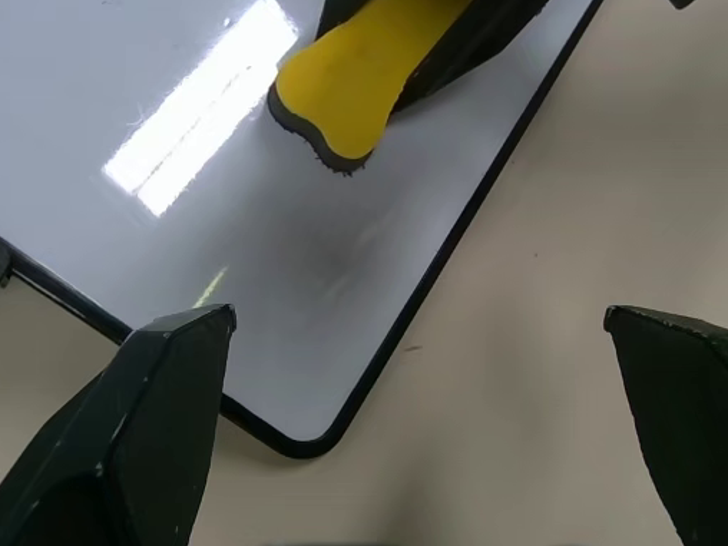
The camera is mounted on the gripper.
**Question:** depth from camera for point [465, 172]
[A] 20 centimeters
[B] 39 centimeters
[C] 28 centimeters
[D] 55 centimeters
**Answer:** A

**Question:** Please tell me the depth of point [182, 36] as seen from the camera.
[A] 5 centimeters
[B] 2 centimeters
[C] 16 centimeters
[D] 9 centimeters
**Answer:** C

**Question:** Nearer to camera: point [654, 429], or point [102, 257]?
[A] point [654, 429]
[B] point [102, 257]
**Answer:** A

**Question:** camera-to-point [156, 75] minus camera-to-point [214, 333]?
[A] 4 centimeters
[B] 6 centimeters
[C] 15 centimeters
[D] 10 centimeters
**Answer:** B

**Question:** Find the distance between point [505, 251] and the camera.
[A] 112 centimeters
[B] 62 centimeters
[C] 19 centimeters
[D] 35 centimeters
**Answer:** C

